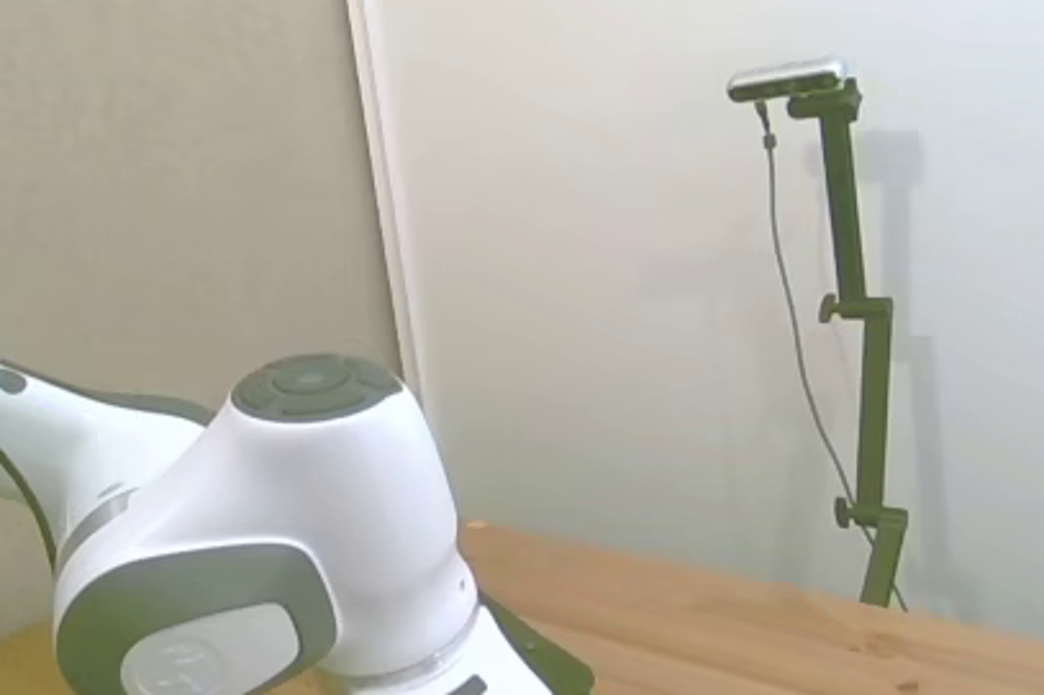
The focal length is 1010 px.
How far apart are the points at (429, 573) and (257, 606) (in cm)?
8.0
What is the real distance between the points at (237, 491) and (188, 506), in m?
0.020
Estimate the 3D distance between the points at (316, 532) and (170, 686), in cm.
8.3
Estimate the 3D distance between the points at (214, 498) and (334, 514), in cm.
4.9
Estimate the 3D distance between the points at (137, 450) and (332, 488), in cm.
12.0
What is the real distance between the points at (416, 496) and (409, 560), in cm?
2.8
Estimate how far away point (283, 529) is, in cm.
41.0
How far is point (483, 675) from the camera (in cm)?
45.7
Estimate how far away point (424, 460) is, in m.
0.432
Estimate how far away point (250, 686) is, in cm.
41.1
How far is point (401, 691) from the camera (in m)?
0.452
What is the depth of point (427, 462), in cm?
43.3
